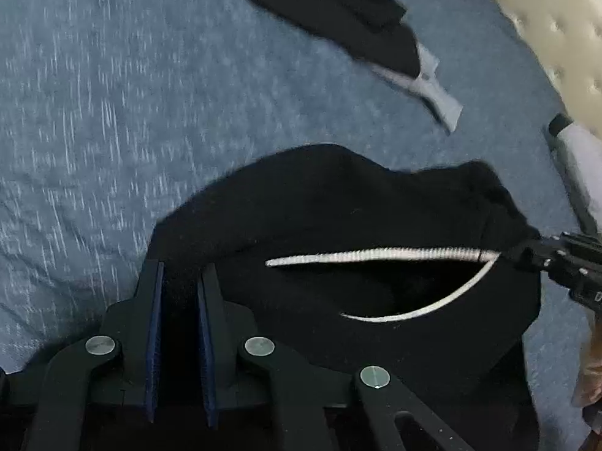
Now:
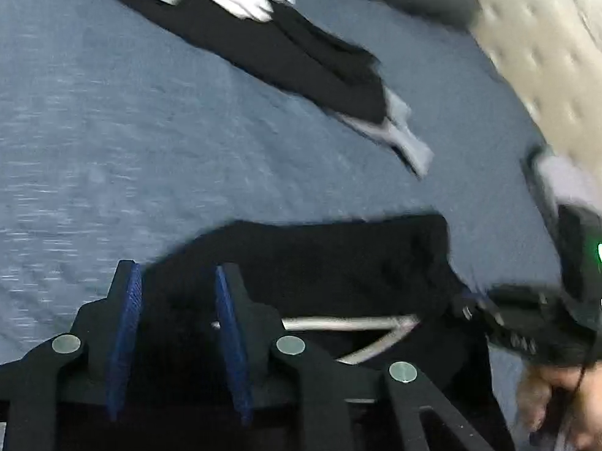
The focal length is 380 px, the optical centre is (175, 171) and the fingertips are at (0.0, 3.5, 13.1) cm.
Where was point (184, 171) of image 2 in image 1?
[205, 113]
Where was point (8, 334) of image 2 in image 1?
[5, 303]
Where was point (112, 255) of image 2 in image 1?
[125, 207]
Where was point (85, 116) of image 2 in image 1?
[93, 54]
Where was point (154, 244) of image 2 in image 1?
[173, 194]
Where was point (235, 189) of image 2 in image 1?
[261, 134]
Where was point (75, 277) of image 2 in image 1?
[82, 233]
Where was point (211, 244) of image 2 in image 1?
[236, 193]
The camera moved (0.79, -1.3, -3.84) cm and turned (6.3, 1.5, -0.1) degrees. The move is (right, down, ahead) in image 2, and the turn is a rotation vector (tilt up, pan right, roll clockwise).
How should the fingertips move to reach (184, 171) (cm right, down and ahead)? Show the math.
In image 1: (205, 113)
Lens distortion: small
Without the rotation = (205, 113) rotated by (-6.3, -1.5, 0.1) degrees = (195, 155)
Shift in y = 155 - 171 = -16 px
Pixels from centre = 155 - 171 = -16 px
Depth = (focal length × move down - pixels from centre × move ahead) / shift = (380 × (-1.3) - (-16) × (-3.84)) / (-16) = (-494 - 61.44) / (-16) = -555.44 / (-16) = 34.7 cm
Right of the camera = (x - centre x) × depth / focal length = (184 - 175) × 34.7 / 380 = 0.8 cm
Down from the camera = (y - centre y) × depth / focal length = (171 - 171) × 34.7 / 380 = 0.0 cm
From the fingertips = (right, down, depth) - fingertips = (0.8, 0.0, 34.7) - (0.0, 3.5, 13.1) = (0.8, -3.5, 21.6) cm
Would closing now pinch that exact spot? no
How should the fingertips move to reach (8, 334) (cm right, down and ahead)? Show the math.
In image 1: (5, 303)
Lens distortion: too large to triangulate
Depth by eye ≈ 22.4 cm
Right of the camera ≈ -11.4 cm
Down from the camera ≈ 11.1 cm
From the fingertips = (right, down, depth) - fingertips = (-11.4, 11.1, 22.4) - (0.0, 3.5, 13.1) = (-11.4, 7.6, 9.3) cm
Would closing now pinch that exact spot? no
